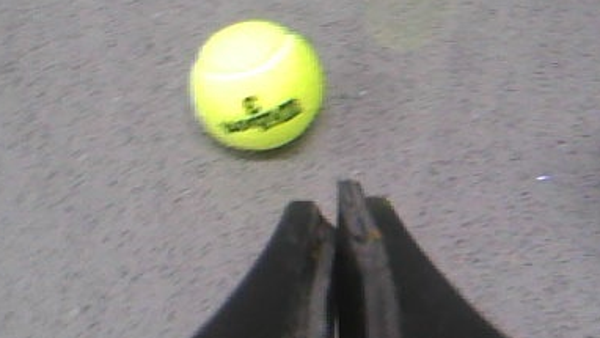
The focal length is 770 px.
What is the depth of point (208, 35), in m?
0.472
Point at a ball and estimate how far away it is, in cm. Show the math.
Pixel: (256, 77)
Edges: (189, 85), (322, 85)
Size in pixels = 322 - 189 = 133 px
True size: about 6.7 cm
Depth = focal length * true size / size in pixels = 770 * 6.7 / 133 = 38.8 cm
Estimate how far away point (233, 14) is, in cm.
48.7
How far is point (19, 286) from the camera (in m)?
0.348
